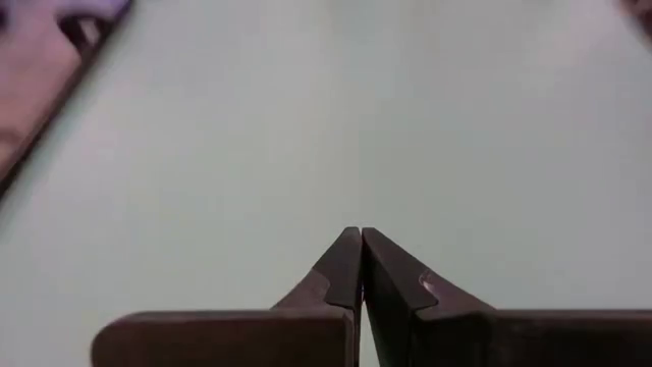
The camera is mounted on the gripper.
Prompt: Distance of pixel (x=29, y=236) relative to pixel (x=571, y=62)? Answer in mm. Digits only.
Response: 566

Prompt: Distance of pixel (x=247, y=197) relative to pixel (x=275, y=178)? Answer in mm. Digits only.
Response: 31

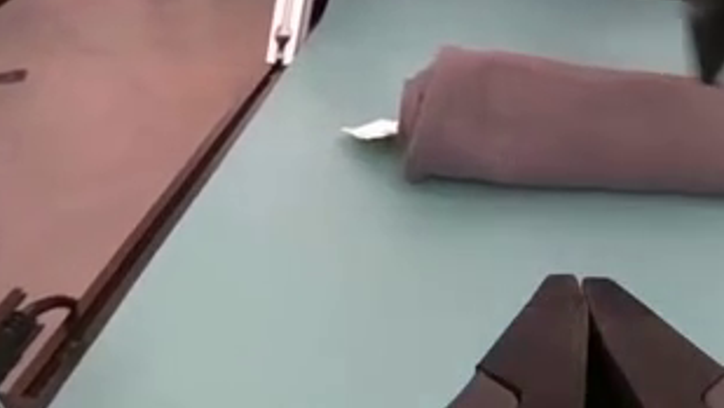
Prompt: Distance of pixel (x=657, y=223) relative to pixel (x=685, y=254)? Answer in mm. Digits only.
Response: 26

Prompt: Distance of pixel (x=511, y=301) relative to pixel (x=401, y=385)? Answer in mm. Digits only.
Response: 72

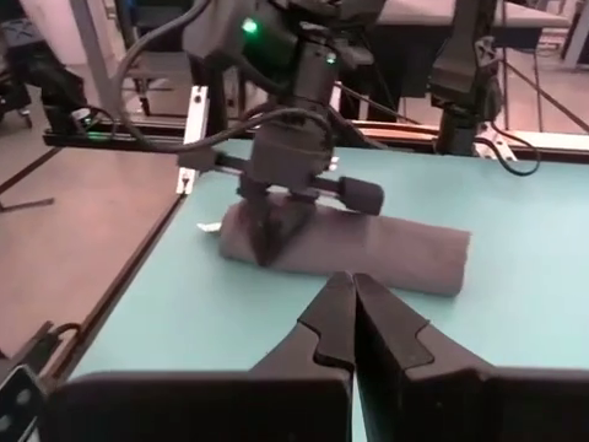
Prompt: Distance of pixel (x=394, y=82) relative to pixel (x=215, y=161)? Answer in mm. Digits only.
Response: 605

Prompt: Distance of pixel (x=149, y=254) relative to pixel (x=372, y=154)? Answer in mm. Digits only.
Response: 361

